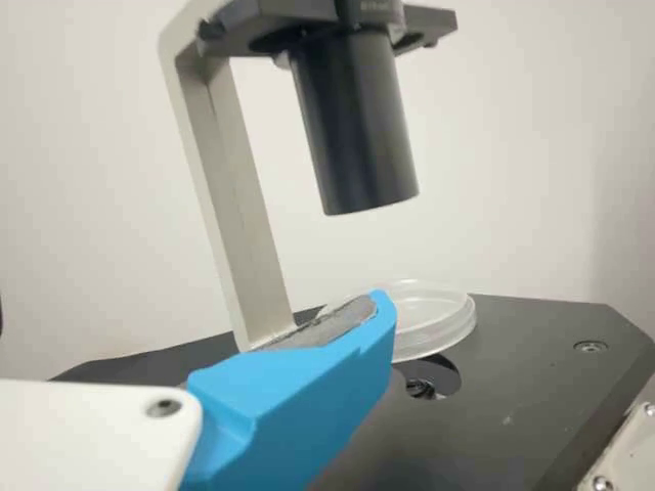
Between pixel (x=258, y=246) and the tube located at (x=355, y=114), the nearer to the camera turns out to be the tube located at (x=355, y=114).
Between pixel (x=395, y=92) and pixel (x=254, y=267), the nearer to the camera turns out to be pixel (x=395, y=92).
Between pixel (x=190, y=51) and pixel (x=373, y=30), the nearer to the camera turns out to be pixel (x=373, y=30).
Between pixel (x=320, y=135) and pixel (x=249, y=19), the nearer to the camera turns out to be pixel (x=249, y=19).
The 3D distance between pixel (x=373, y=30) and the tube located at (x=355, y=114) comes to 3.5 cm.
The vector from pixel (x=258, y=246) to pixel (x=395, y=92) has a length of 16.9 cm.
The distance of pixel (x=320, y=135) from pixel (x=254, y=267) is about 15.5 cm.
